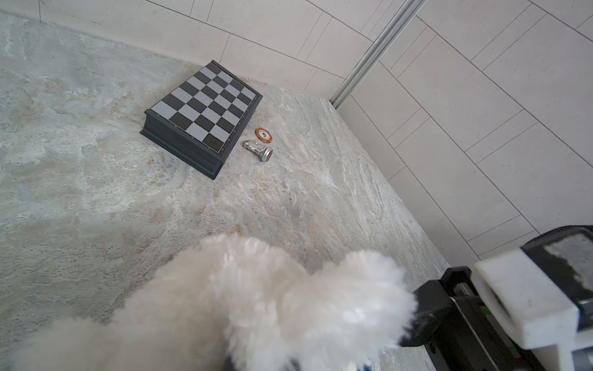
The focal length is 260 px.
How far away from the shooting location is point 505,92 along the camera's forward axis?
2.191ft

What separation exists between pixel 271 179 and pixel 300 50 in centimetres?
41.8

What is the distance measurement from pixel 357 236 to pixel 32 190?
19.66 inches

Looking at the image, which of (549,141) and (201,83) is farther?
(549,141)

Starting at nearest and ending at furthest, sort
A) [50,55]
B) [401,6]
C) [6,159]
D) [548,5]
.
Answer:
[6,159], [50,55], [548,5], [401,6]

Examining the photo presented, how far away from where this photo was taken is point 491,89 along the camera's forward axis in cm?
68.5

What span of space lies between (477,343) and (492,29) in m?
0.74

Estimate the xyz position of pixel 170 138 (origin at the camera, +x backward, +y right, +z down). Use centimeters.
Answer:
(-35.3, -18.6, -6.4)

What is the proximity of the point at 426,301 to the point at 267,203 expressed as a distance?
0.901ft

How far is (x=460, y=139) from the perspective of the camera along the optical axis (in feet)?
2.39

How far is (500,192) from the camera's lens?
2.237 ft

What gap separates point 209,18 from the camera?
1.714 ft

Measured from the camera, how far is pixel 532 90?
2.101 feet

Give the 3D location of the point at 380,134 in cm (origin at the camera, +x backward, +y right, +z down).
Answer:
(-86.5, 25.7, -15.0)

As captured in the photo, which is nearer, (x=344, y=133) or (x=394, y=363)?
(x=394, y=363)

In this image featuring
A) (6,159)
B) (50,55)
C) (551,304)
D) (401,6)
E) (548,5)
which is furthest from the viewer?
(401,6)

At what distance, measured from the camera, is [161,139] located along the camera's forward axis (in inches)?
14.00

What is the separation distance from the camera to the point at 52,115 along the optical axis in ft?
0.92

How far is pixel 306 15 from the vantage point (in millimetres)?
644

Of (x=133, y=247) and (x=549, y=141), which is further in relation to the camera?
(x=549, y=141)

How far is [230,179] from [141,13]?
0.35 meters

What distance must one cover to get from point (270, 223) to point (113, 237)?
219 mm

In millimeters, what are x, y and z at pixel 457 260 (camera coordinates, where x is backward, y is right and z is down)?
(-745, 420, 187)
